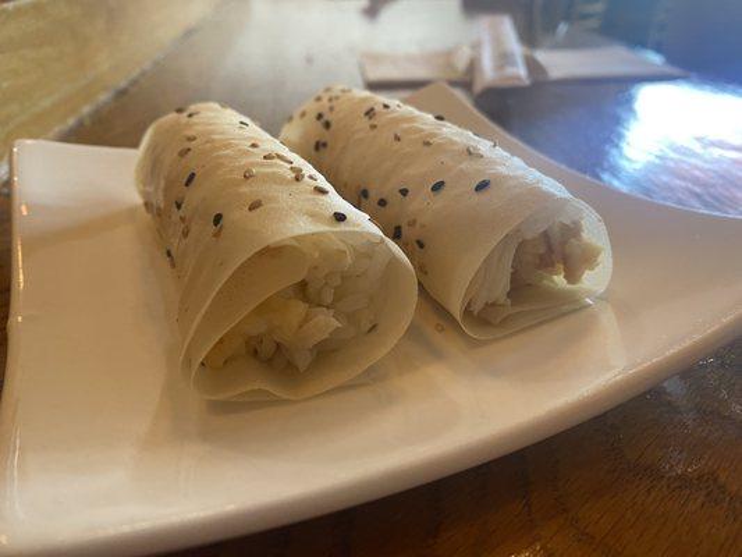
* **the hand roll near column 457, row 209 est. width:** 0.03 m
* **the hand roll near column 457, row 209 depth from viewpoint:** 0.21 m
